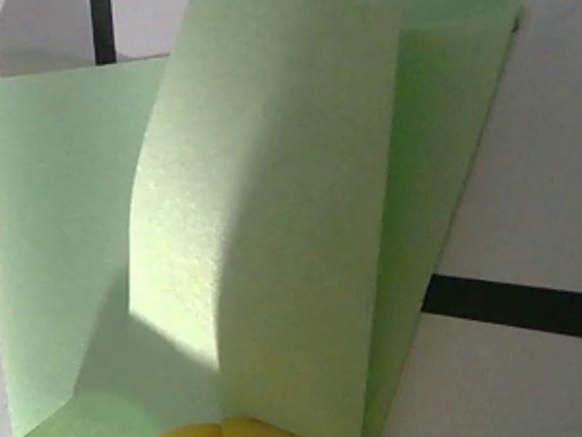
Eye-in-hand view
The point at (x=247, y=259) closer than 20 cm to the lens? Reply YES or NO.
YES
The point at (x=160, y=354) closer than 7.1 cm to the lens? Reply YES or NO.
NO
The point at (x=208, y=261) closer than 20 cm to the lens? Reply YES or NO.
YES
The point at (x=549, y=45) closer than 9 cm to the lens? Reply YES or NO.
YES
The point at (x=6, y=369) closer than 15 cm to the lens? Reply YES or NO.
YES
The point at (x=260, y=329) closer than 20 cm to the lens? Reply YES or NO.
YES
